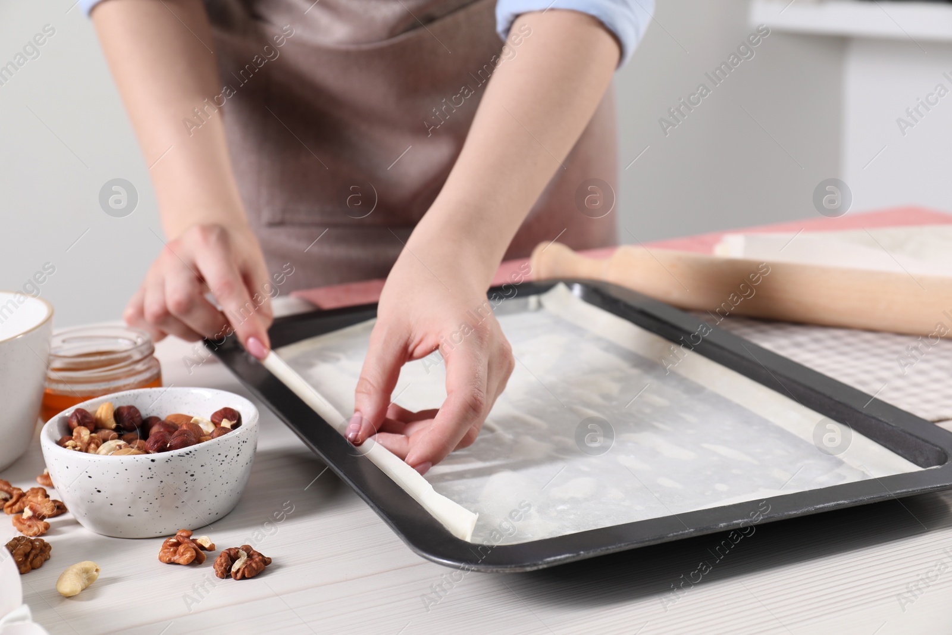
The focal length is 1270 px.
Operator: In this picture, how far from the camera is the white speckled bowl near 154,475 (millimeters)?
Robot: 623 mm
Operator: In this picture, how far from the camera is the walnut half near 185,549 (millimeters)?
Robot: 620 mm
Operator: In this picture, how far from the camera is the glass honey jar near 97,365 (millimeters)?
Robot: 764 mm
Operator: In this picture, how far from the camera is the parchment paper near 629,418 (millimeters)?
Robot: 759 mm
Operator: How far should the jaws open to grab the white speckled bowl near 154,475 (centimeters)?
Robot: 10.1 cm
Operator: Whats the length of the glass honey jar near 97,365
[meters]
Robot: 0.068 m
